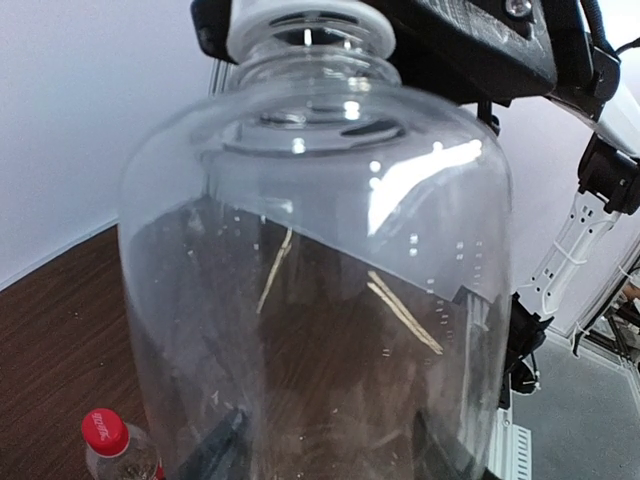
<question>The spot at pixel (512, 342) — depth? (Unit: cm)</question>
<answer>45.7 cm.</answer>
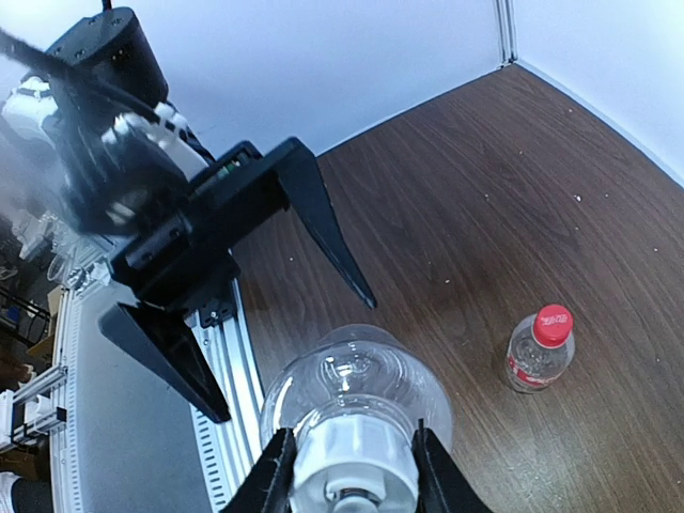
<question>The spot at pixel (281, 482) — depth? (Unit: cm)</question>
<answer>7.1 cm.</answer>
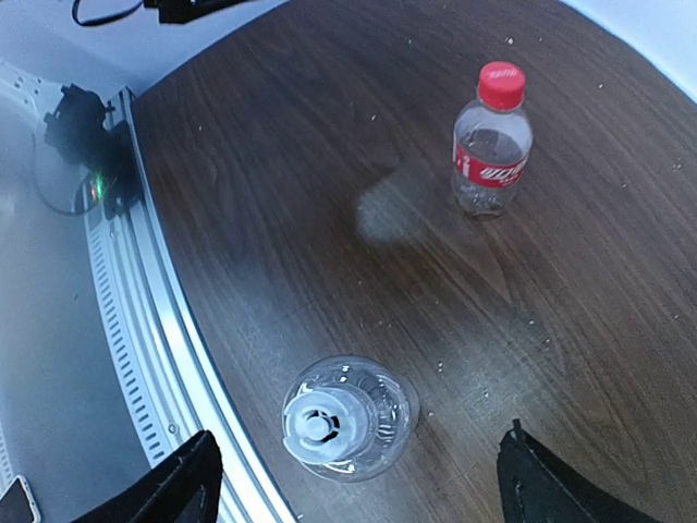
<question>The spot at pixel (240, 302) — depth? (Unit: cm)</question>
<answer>36.0 cm.</answer>
